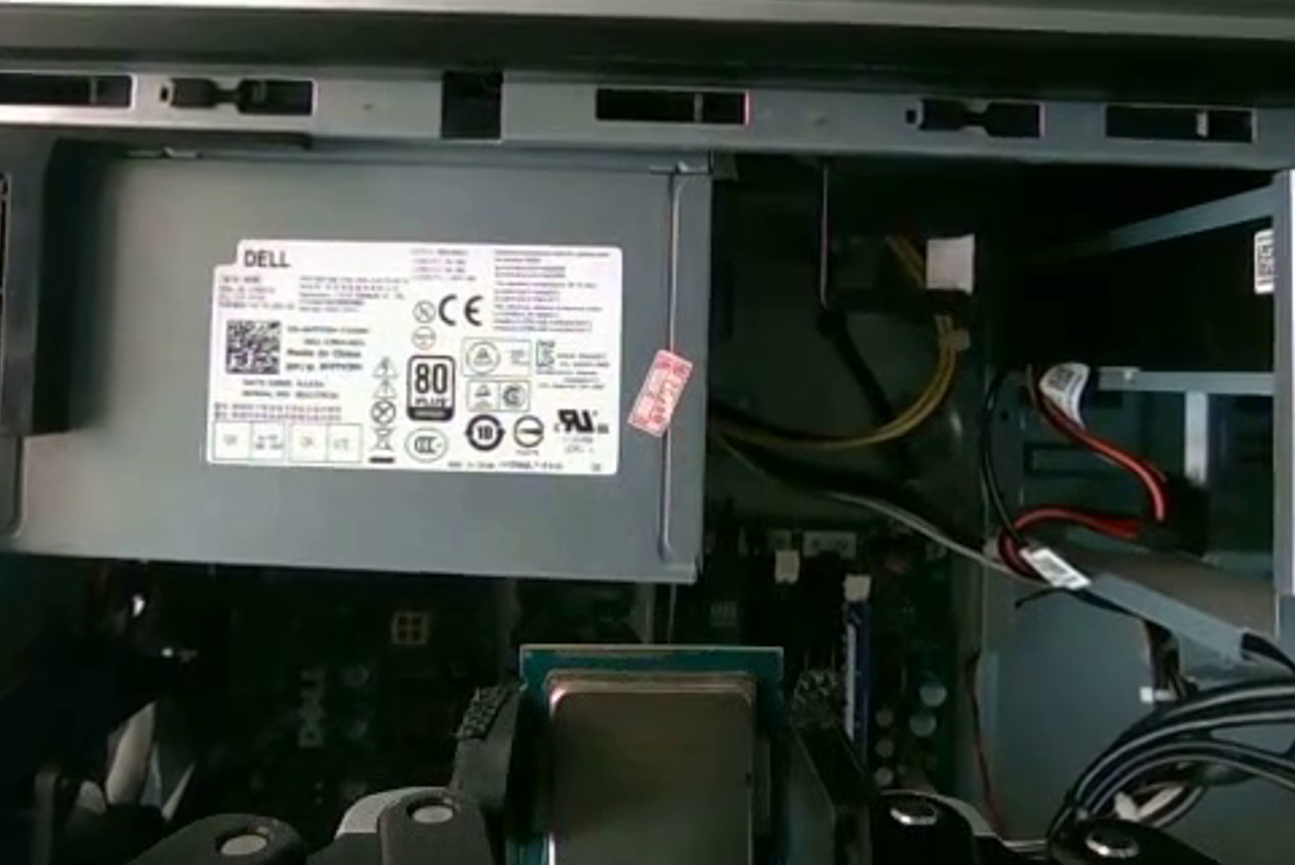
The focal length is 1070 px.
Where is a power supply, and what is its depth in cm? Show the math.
Location: (378, 365)
Endpoints: (74, 348), (693, 370)
Size in pixels = √((693 - 74)² + (370 - 348)²) = 619 px
Actual size ≈ 11.7 cm
Depth = focal length × actual size / size in pixels = 1070 × 11.7 / 619 = 20.2 cm
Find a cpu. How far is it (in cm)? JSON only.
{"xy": [652, 782], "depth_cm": 15.0}
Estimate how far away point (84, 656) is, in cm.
25.4
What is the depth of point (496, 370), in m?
0.20
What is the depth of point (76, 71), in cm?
19.5
